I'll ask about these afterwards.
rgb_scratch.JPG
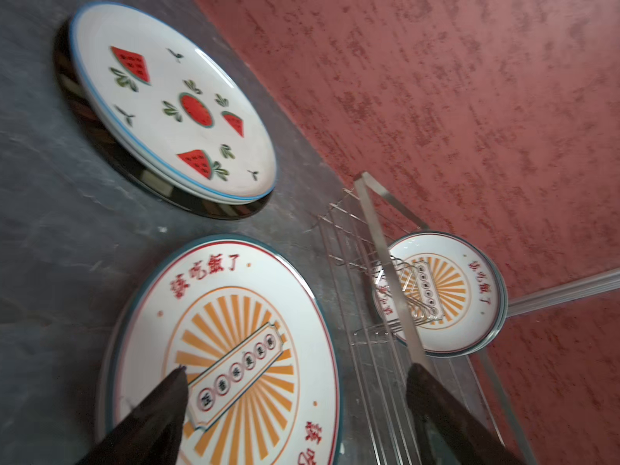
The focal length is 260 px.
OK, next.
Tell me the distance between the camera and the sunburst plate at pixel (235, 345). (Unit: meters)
0.203
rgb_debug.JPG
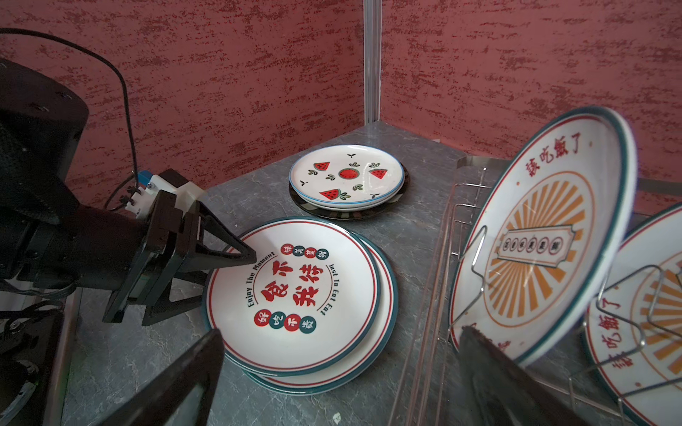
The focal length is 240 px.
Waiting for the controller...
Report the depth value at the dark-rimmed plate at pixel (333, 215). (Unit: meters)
0.380
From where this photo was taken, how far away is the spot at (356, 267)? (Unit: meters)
0.297
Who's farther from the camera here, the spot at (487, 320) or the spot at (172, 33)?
spot at (172, 33)
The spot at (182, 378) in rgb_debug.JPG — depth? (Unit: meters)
0.074
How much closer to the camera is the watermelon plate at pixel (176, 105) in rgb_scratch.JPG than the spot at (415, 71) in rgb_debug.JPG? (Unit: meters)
0.345
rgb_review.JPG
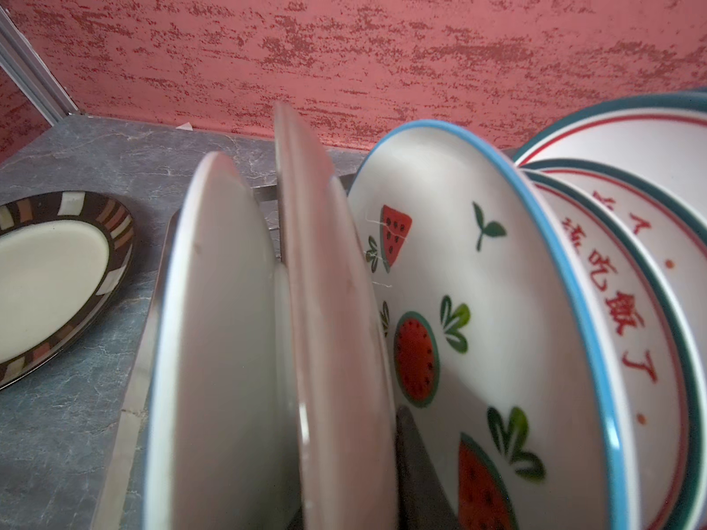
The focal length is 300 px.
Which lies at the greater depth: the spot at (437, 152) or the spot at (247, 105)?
spot at (247, 105)
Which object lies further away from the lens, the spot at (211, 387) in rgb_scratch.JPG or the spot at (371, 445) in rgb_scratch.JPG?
spot at (371, 445) in rgb_scratch.JPG
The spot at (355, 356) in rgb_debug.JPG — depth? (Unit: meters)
0.222
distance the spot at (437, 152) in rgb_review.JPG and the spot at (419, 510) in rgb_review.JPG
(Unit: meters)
0.100
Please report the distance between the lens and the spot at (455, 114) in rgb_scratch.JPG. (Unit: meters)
0.527
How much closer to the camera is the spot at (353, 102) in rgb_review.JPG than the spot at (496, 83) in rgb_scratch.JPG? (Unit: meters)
0.087
